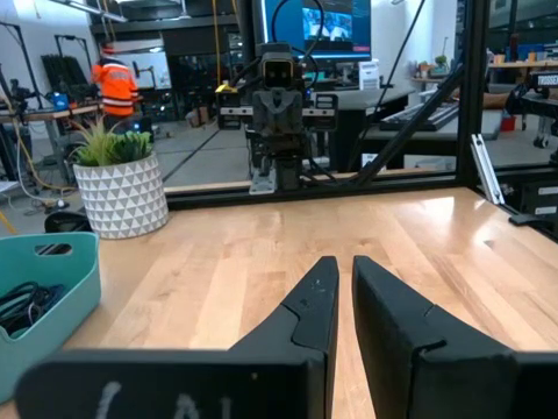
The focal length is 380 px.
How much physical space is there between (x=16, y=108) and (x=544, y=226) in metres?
4.77

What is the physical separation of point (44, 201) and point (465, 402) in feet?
14.81

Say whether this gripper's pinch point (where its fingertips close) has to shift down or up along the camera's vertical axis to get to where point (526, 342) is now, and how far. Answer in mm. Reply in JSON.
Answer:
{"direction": "down", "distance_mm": 98}

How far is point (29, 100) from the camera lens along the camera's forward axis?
174.86 inches

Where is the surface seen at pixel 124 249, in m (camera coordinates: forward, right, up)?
(0.601, -0.237, -0.062)

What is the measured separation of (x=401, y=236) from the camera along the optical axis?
0.55 m

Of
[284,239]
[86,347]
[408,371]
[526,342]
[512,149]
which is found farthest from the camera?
[512,149]

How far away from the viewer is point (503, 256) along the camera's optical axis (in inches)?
18.15

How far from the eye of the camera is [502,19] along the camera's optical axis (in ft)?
16.55

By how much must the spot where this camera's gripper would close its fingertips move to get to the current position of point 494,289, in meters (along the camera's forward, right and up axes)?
(0.288, 0.220, -0.068)

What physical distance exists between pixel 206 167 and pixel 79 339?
4.53 metres

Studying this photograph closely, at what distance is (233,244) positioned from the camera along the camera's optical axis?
581 mm

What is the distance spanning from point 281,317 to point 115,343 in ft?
1.22

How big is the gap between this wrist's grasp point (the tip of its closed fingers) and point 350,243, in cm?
44.5

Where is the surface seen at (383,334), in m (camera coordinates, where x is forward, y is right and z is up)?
(0.073, 0.021, -0.025)

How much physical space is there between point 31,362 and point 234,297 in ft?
0.64

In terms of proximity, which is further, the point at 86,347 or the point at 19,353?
the point at 86,347

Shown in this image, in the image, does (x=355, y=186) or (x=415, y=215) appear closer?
(x=415, y=215)

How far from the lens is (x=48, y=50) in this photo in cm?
508.9

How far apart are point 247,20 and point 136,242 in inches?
20.57

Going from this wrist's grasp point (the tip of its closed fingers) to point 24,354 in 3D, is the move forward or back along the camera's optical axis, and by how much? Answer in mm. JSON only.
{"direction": "forward", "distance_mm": 220}

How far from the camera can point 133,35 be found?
5.60 m

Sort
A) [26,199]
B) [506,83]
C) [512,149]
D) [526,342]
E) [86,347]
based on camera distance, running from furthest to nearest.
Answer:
[506,83], [512,149], [26,199], [86,347], [526,342]

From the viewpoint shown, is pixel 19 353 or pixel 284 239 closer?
pixel 19 353

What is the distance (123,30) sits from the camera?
5574mm

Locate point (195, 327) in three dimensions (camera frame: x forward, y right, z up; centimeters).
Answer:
(39.5, -8.5, -12.2)

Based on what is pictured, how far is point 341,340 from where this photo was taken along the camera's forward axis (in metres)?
0.35
